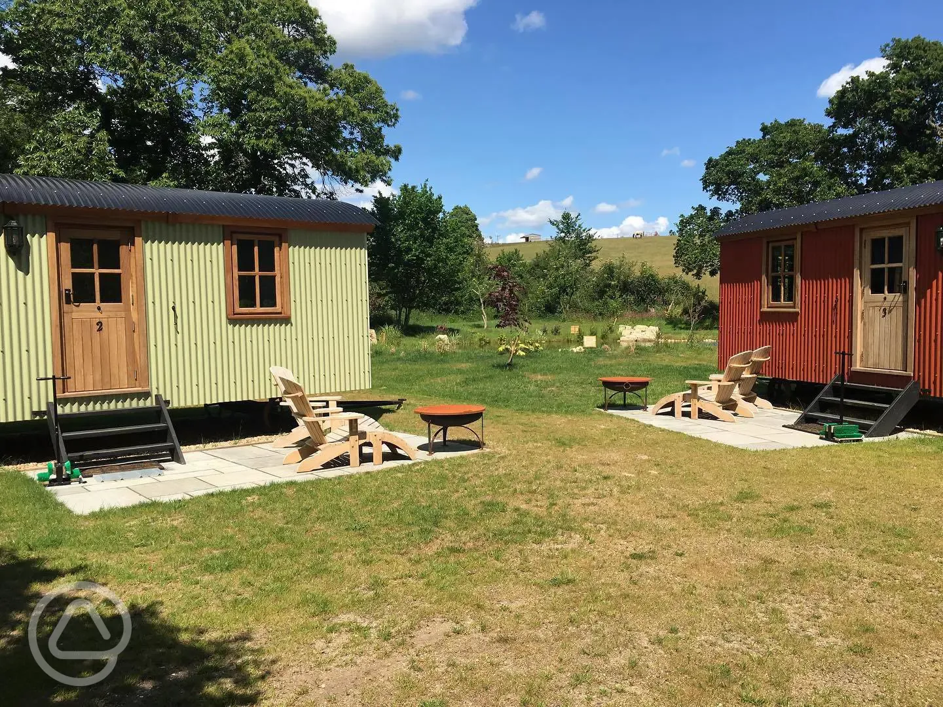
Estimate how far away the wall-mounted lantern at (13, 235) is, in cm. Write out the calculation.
Endpoints: (11, 218), (17, 255)
Actual span: about 39.6 cm
Apparent span = sqrt((17 - 11)^2 + (255 - 218)^2) = 37 px
Focal length: about 700 px
Distance from the camera = focal length * actual span / apparent span = 700 * 39.6 / 37 = 749.2 cm
